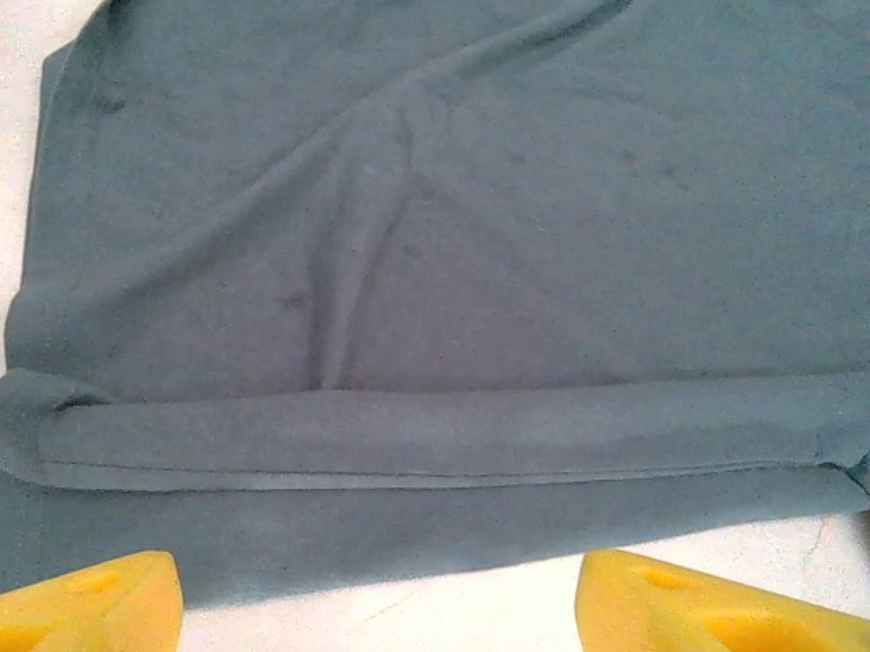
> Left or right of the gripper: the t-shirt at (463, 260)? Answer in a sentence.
Aligning the TCP with the t-shirt at (463, 260) requires a shift to the right.
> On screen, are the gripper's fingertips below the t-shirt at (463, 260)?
Yes.
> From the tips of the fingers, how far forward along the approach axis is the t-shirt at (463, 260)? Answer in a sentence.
Moving straight along its axis, the tool tip reaches the level of the t-shirt at (463, 260) after 0.224 m.
